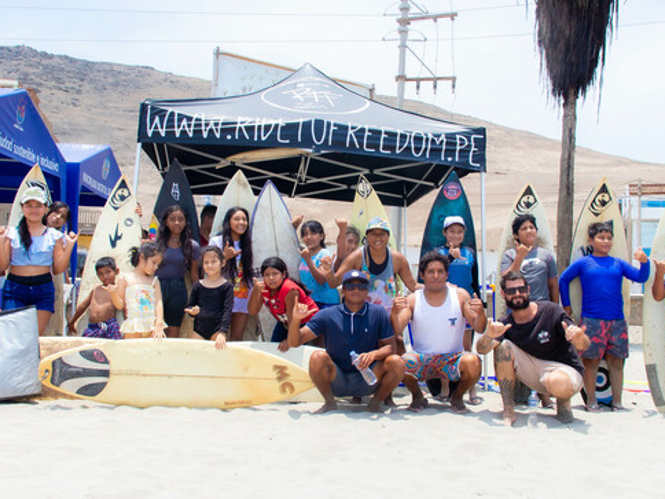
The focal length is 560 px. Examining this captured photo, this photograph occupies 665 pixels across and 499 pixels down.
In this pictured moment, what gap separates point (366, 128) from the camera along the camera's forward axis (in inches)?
197

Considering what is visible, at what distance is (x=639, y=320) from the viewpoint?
29.1 feet

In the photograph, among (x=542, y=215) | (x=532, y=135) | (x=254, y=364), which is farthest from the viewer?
(x=532, y=135)

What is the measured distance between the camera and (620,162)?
183 ft

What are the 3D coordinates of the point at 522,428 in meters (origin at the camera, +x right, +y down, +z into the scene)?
(1.07, 1.01, 3.17)

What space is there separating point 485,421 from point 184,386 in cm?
189

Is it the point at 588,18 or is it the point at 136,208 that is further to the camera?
the point at 588,18

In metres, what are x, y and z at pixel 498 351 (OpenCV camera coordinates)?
(0.99, 0.61, 3.38)

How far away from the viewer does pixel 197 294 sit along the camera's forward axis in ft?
12.7

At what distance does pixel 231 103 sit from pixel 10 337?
2.83 metres

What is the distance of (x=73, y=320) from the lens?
4.37 meters

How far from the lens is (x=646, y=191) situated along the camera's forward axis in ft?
67.0

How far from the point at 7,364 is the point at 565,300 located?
3649 millimetres

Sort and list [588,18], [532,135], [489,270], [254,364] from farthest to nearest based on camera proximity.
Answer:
1. [532,135]
2. [489,270]
3. [588,18]
4. [254,364]

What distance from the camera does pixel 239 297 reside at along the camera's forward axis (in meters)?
4.21

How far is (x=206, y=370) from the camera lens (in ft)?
12.1

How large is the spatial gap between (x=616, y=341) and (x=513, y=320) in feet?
2.71

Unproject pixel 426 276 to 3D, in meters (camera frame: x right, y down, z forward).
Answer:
(0.61, 0.18, 3.66)

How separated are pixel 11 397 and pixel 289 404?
1688mm

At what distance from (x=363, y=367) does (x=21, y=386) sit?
6.80 ft

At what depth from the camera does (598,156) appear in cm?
6077

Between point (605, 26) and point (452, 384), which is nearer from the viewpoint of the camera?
point (452, 384)

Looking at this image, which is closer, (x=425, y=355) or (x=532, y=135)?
(x=425, y=355)
